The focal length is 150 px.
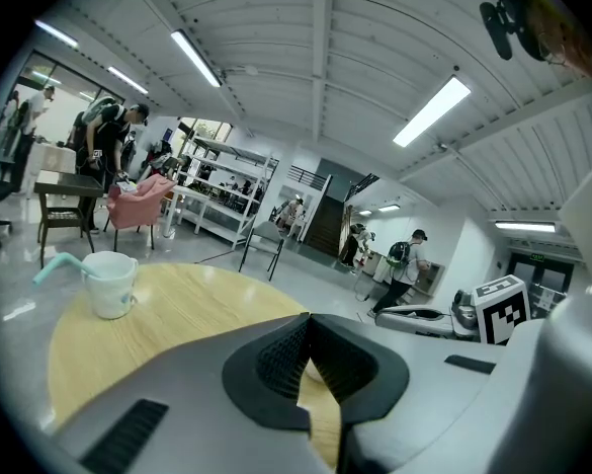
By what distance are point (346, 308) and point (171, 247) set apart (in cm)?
286.8

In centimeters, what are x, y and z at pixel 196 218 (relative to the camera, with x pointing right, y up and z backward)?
(-221.9, 42.9, -313.2)

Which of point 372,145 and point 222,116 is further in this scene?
point 222,116

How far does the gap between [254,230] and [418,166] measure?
10.422 ft

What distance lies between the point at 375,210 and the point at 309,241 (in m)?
2.66

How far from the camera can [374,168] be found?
2995 millimetres

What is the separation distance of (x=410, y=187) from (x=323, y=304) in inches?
127.79

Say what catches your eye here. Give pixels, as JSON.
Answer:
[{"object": "teal straw", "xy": [63, 257]}]

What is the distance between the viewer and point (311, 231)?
4.34 metres

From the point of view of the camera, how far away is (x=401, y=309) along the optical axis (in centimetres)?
19.2

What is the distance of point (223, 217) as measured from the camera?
146.45 inches

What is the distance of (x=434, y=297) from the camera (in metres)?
2.17

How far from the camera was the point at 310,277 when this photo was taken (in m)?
3.13

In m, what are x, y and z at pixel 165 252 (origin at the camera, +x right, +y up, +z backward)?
(-1.713, -0.189, -1.686)

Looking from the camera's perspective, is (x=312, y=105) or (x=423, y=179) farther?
(x=423, y=179)

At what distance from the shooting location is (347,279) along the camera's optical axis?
367.9 centimetres

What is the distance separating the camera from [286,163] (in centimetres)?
317.4

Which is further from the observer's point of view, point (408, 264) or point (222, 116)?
point (222, 116)
